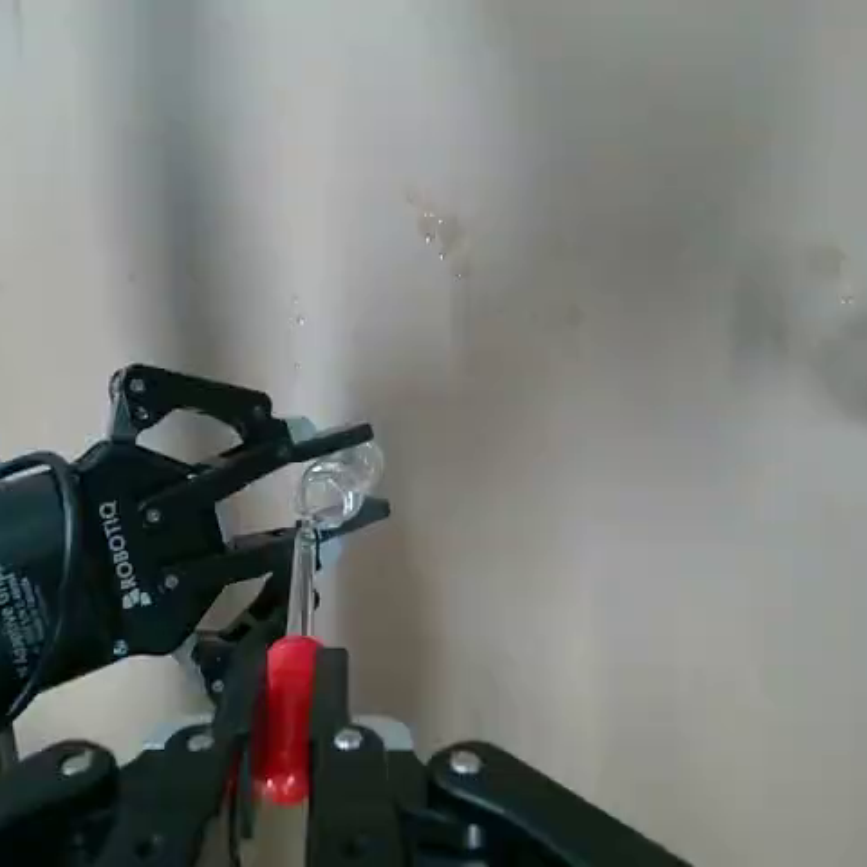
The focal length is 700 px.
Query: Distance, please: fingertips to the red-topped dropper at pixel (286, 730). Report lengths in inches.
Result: 1.0
